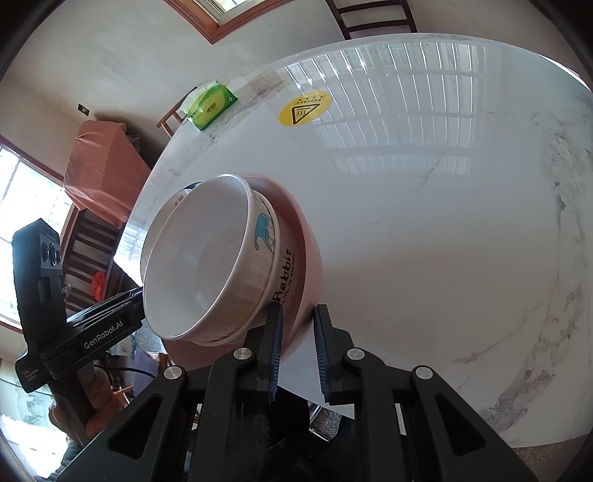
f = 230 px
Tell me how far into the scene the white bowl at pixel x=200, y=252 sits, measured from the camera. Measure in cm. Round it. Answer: 17
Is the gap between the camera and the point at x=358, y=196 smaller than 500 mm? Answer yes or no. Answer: Yes
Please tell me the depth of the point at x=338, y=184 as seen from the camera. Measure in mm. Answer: 241
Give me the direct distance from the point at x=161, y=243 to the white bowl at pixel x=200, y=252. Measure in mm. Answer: 35
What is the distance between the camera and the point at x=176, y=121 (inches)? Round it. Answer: 54
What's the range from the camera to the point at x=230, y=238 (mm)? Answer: 166
